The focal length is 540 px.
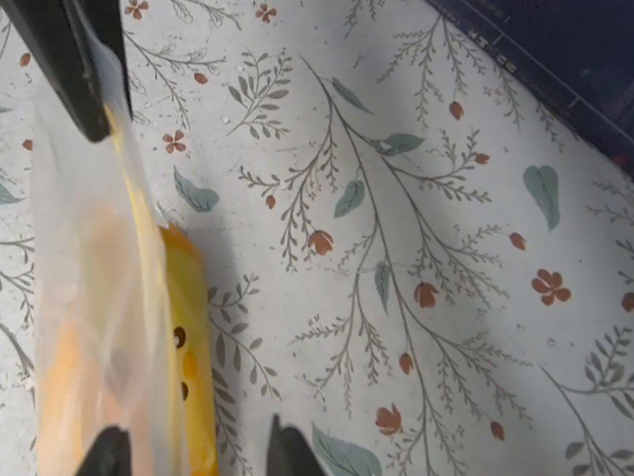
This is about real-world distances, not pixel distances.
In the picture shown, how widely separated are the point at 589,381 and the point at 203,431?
6.80 inches

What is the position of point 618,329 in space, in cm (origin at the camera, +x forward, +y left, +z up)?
(28.7, -13.1, -3.5)

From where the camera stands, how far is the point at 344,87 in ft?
0.96

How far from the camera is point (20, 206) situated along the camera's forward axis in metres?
0.24

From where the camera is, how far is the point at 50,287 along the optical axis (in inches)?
8.99

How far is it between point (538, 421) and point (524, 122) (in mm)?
135

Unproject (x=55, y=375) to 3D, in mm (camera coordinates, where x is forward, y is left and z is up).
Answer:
(216, 109, -53)

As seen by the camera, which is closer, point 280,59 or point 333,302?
point 333,302

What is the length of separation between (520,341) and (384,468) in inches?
3.23

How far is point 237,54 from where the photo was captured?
285mm

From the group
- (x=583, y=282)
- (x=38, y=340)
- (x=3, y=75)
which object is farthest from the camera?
(x=583, y=282)

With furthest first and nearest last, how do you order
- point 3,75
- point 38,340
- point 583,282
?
point 583,282 > point 3,75 > point 38,340

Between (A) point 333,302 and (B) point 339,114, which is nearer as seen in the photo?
(A) point 333,302

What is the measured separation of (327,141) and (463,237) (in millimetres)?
77

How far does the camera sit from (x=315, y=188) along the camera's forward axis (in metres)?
0.28

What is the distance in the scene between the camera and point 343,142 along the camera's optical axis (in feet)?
0.93

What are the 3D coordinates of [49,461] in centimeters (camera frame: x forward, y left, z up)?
(21.4, 10.8, -8.3)

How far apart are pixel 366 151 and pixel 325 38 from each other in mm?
66

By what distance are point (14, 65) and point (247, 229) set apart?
5.92 inches

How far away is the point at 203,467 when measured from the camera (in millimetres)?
216

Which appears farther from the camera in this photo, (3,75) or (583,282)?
(583,282)

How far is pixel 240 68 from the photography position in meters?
0.28

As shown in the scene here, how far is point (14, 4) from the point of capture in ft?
0.25
